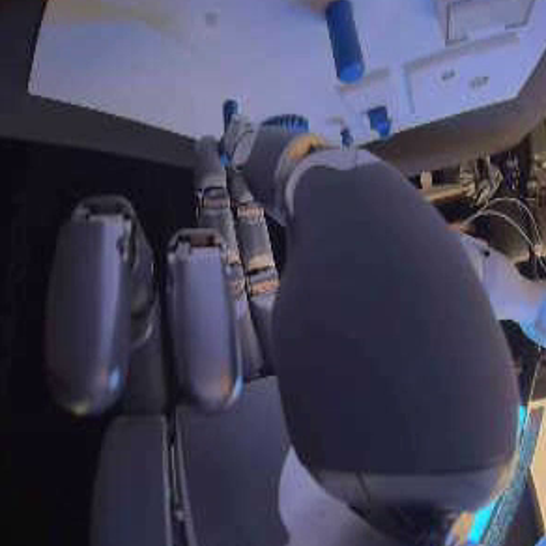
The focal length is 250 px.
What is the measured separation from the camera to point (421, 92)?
0.204 meters

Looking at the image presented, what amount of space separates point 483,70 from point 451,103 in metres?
0.073

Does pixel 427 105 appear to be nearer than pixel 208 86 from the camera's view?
No

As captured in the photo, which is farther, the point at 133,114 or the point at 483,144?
the point at 483,144

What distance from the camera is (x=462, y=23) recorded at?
0.315 ft

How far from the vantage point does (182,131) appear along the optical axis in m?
0.238

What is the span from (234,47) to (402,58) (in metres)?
0.140

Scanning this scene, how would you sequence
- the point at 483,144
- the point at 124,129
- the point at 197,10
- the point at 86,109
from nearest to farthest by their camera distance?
the point at 197,10, the point at 86,109, the point at 124,129, the point at 483,144

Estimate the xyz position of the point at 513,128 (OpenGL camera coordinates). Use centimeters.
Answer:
(47.2, 21.3, -31.3)

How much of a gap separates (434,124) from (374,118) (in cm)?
15.3

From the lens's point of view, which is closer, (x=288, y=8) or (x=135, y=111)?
(x=288, y=8)

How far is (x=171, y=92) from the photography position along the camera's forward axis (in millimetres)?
174

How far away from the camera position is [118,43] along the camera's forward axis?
11.3 centimetres

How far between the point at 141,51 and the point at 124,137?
0.394ft

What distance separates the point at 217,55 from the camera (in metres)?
0.142

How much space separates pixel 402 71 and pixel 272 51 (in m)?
0.124

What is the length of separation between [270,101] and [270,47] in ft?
0.233

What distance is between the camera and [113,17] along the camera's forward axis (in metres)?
0.093

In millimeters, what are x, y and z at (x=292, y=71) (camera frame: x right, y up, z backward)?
(13, 127, -172)

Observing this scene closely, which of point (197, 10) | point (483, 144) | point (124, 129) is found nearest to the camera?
point (197, 10)

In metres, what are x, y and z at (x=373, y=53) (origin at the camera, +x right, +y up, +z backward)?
(0.076, 0.136, -0.154)

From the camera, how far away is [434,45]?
0.140 m

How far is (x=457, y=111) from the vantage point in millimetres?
248
